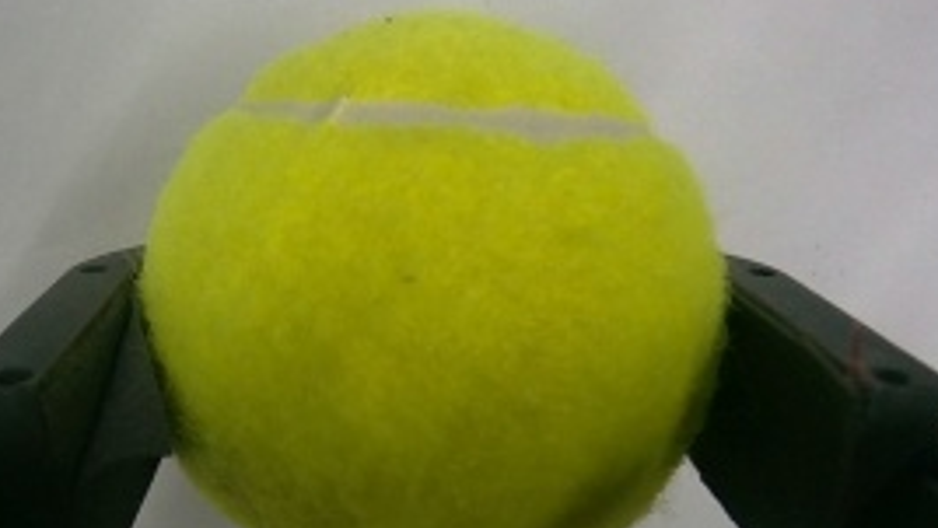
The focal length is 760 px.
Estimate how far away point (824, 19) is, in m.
0.125
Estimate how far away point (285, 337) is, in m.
0.073
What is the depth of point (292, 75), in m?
0.080
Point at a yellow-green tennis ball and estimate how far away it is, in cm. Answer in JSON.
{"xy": [435, 277], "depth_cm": 6.9}
